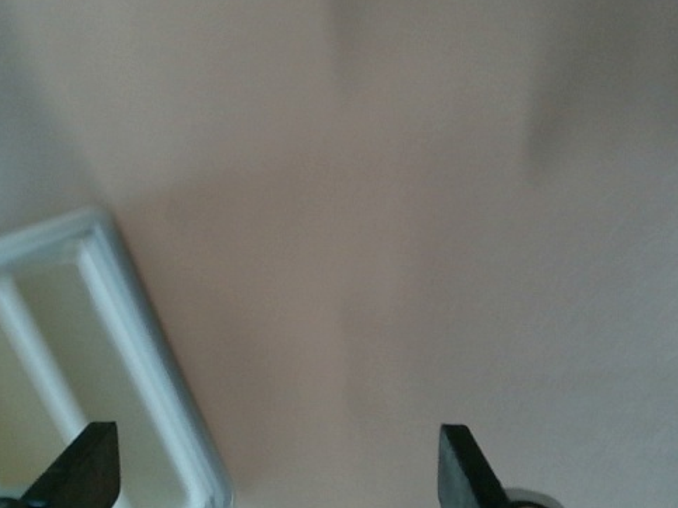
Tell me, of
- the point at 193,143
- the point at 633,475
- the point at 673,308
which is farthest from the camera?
the point at 193,143

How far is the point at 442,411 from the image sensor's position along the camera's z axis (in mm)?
300

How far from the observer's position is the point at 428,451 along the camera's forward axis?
31.8 cm

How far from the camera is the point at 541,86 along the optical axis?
20.6 centimetres

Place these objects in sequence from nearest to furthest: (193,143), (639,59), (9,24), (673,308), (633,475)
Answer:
(639,59) → (673,308) → (633,475) → (193,143) → (9,24)

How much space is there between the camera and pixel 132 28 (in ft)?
1.024

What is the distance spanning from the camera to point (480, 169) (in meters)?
0.233

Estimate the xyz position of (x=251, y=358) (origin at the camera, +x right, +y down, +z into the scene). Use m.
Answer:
(-0.061, 0.073, 0.379)

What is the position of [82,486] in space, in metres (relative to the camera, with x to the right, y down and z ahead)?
(-0.060, 0.055, 0.124)

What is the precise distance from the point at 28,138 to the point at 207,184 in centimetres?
20.1

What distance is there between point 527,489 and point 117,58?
34.2 cm

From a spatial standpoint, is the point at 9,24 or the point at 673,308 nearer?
the point at 673,308

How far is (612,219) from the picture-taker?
0.212 m

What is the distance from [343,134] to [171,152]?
0.427 feet

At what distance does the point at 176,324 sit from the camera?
41.8 cm

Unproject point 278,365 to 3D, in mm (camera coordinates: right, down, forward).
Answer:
(-41, 75, 365)

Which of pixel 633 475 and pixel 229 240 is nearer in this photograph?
pixel 633 475

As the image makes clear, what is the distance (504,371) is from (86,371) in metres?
0.305

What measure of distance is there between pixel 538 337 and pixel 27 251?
1.056 feet

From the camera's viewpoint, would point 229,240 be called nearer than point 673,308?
No

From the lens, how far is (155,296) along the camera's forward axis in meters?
0.417

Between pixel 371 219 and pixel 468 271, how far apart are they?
54mm

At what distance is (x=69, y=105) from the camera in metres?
0.378
